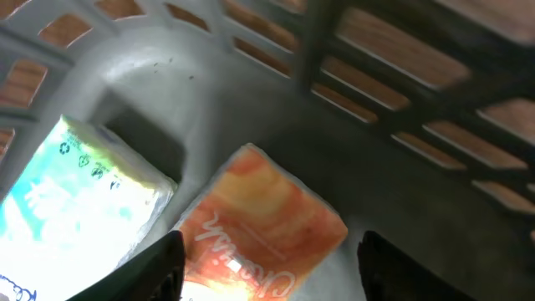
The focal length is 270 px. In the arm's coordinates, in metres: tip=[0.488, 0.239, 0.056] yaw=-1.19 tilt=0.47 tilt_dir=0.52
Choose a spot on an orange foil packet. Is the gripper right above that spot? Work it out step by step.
Orange foil packet: pixel (267, 221)
Spot straight below the gripper: (267, 245)
Gap right in the image ≈ 0.000 m
Gap up in the image ≈ 0.009 m
Image right, in the arm's axes = (cos(yaw), sin(yaw)) = (cos(-1.19), sin(-1.19)) = (0.372, -0.928)
Image up, in the arm's axes = (-sin(yaw), cos(yaw)) = (0.928, 0.372)
Move = gap right × image right + gap up × image up = 0.000 × (0.372, -0.928) + 0.009 × (0.928, 0.372) = (0.008, 0.003) m
Goal = tip + move = (0.488, 0.239) + (0.008, 0.003) = (0.496, 0.242) m
Distance to move = √(0.008² + 0.003²) = 0.009 m
Lined up (within 0.02 m)? 0.009 < 0.02, so yes
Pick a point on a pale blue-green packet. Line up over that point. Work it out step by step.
Pale blue-green packet: pixel (79, 196)
Spot straight below the gripper: (267, 245)
Gap right in the image ≈ -0.071 m
Gap up in the image ≈ 0.016 m
Image right, in the arm's axes = (cos(yaw), sin(yaw)) = (cos(-1.19), sin(-1.19)) = (0.372, -0.928)
Image up, in the arm's axes = (-sin(yaw), cos(yaw)) = (0.928, 0.372)
Move = gap right × image right + gap up × image up = -0.071 × (0.372, -0.928) + 0.016 × (0.928, 0.372) = (-0.012, 0.072) m
Goal = tip + move = (0.488, 0.239) + (-0.012, 0.072) = (0.476, 0.311) m
Distance to move = √((-0.012)² + 0.072²) = 0.073 m
Lined up to begin with (within 0.02 m)? 0.073 ≥ 0.02, so no
